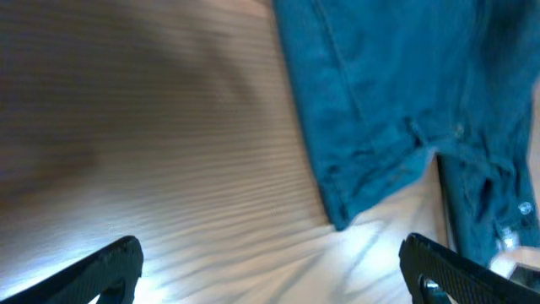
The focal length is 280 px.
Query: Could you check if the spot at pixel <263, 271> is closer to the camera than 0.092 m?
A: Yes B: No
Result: B
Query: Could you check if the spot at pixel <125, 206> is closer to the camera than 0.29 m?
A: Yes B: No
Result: A
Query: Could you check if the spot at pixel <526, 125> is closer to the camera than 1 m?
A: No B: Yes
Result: B
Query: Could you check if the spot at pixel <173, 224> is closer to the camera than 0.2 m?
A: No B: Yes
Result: B
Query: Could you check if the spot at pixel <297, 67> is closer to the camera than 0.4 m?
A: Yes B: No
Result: A
